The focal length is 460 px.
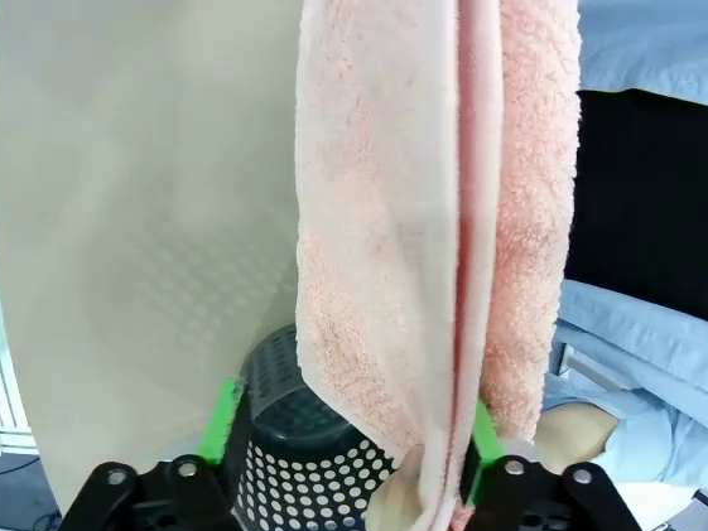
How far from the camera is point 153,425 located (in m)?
0.528

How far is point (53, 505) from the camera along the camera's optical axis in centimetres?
142.7

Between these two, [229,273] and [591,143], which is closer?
[591,143]

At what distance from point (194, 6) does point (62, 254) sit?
321 mm

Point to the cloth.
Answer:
(436, 212)

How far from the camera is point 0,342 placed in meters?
0.567

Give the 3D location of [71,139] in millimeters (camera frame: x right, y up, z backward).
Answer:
(-314, 142, -426)

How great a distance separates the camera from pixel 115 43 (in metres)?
0.416

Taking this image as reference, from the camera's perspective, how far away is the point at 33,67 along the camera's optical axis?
391mm

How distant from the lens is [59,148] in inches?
16.70

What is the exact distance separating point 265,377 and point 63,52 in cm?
42.6

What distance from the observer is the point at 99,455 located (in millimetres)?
514

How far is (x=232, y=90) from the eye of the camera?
467 mm

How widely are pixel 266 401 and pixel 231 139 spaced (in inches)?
11.27

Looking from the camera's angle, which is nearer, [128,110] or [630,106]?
[630,106]

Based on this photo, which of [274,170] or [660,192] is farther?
[274,170]

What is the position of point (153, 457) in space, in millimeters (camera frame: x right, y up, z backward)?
(-270, -260, -537)

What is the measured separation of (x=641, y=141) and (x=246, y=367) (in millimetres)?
492
